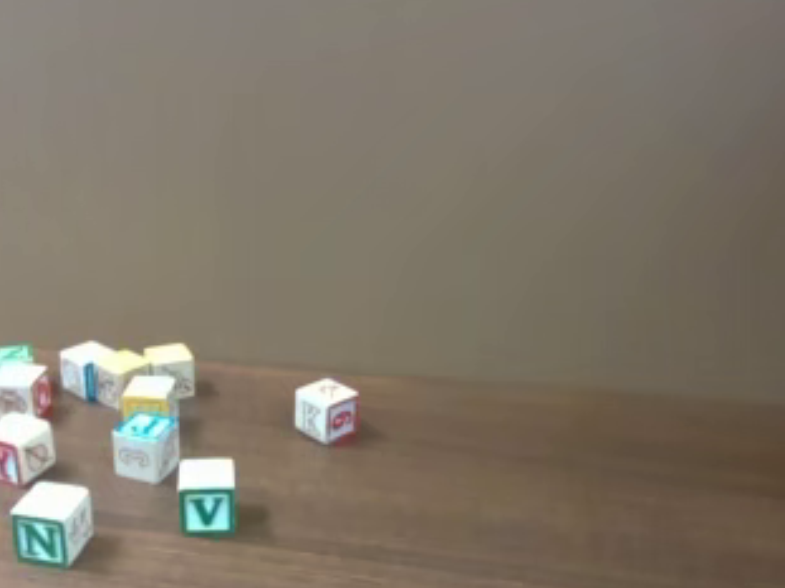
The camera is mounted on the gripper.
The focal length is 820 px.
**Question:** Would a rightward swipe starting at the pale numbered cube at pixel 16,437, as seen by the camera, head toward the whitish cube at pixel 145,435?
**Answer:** Yes.

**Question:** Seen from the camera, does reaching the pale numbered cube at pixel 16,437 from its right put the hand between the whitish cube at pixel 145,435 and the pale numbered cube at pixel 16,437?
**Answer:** Yes.

